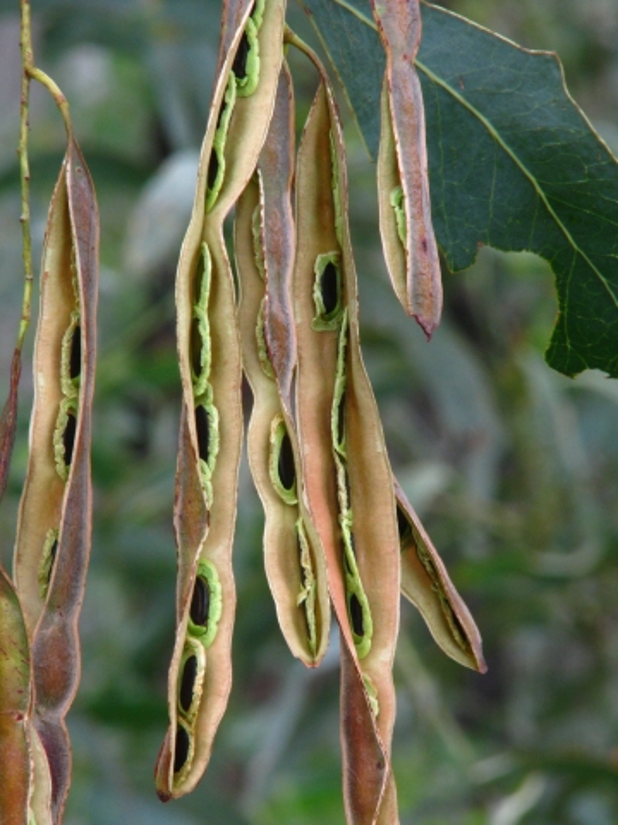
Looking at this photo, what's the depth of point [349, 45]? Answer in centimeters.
29.9 centimeters
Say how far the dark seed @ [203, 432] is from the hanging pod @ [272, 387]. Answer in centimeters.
1.1 centimeters
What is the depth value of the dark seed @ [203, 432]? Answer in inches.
9.3 inches
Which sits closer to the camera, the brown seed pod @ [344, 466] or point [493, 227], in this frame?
the brown seed pod @ [344, 466]
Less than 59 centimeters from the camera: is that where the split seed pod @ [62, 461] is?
yes
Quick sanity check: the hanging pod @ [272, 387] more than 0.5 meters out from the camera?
no
